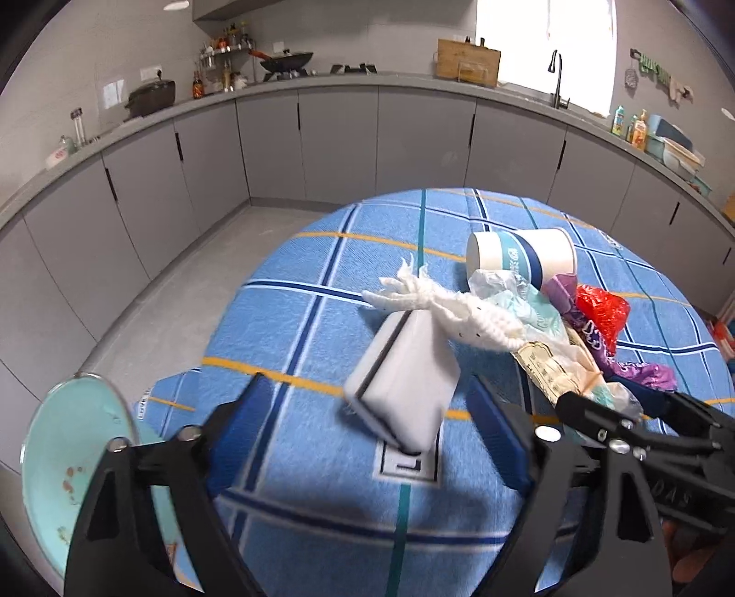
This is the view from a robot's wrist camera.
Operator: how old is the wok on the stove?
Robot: Can't tell its age from a photo.
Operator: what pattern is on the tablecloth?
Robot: It has a check of crossing white, navy, teal and orange lines on blue.
Operator: Please estimate how far pixel (322, 78) lies from the blue checked tablecloth at pixel (321, 285). Tell me briefly.
Robot: Roughly 1270mm.
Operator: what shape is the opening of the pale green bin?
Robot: round
